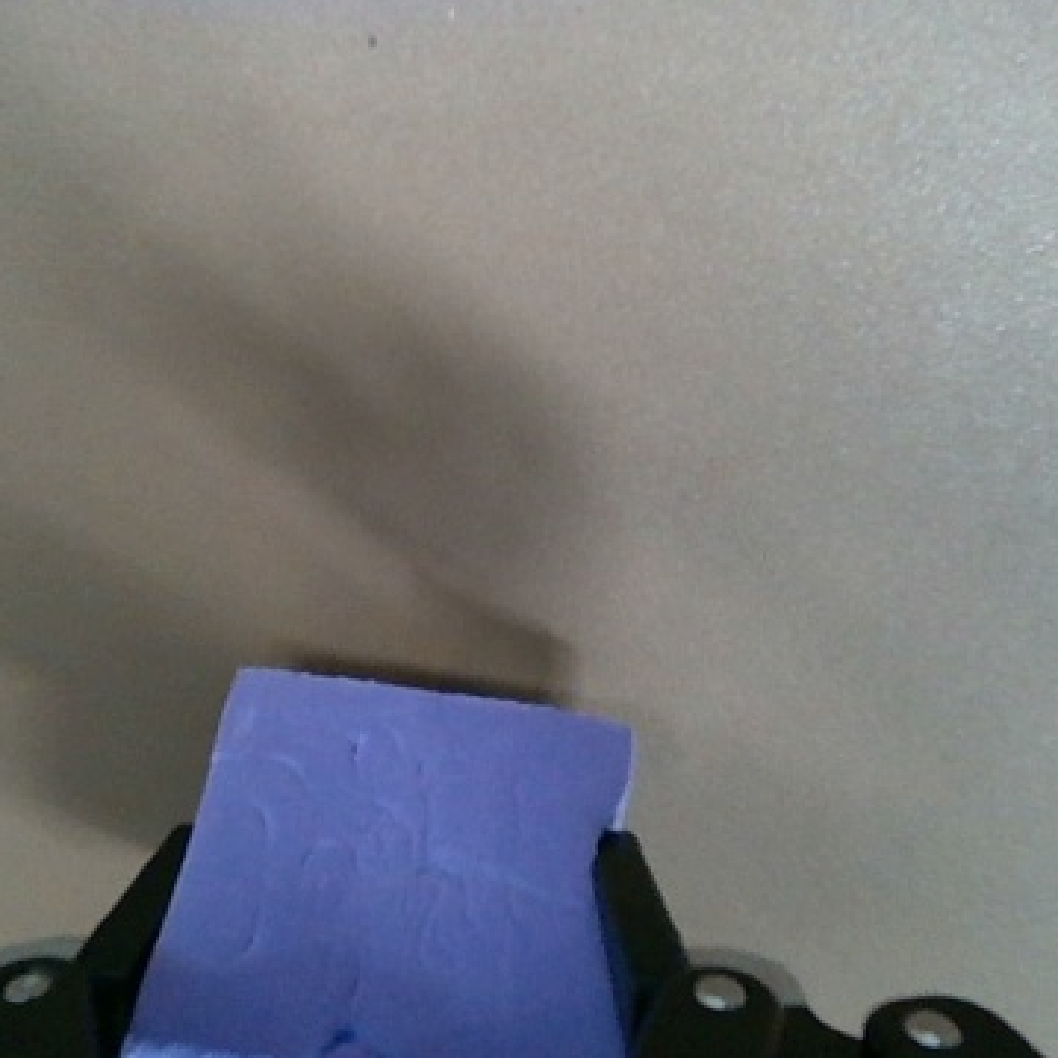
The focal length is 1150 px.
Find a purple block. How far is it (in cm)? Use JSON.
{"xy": [384, 906], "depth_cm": 13.3}
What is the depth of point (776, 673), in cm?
17.6
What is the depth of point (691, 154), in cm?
14.1
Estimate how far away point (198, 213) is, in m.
0.147
